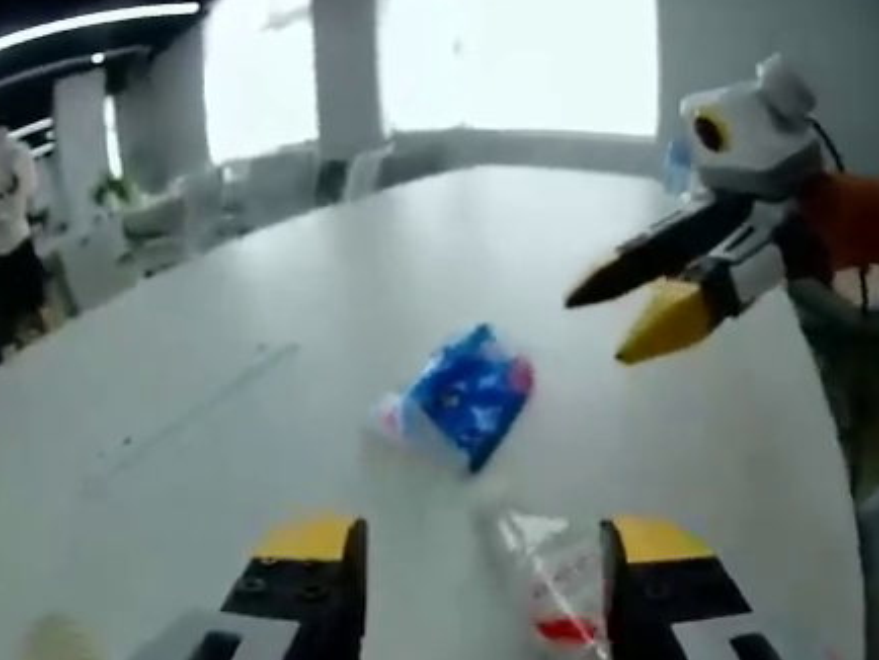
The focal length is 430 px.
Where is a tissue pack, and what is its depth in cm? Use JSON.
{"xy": [458, 399], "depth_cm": 33.8}
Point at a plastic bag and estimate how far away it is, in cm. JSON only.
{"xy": [557, 580], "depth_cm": 16.5}
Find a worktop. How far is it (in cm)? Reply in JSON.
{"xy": [223, 353], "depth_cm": 45.0}
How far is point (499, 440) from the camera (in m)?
0.32
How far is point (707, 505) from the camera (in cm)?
25.1
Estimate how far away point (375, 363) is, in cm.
42.6
